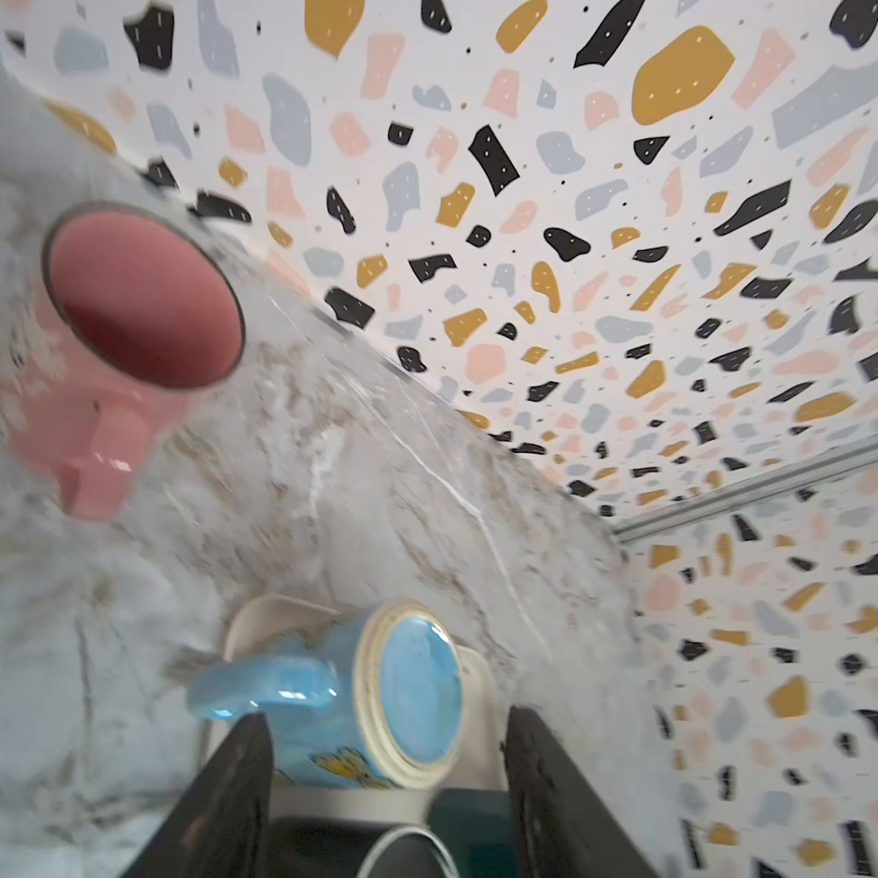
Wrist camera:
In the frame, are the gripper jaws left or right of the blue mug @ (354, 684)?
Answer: right
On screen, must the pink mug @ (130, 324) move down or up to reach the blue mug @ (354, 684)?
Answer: down
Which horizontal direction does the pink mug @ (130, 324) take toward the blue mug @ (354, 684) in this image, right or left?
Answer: right
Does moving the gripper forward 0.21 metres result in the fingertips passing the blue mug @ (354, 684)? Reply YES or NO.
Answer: YES
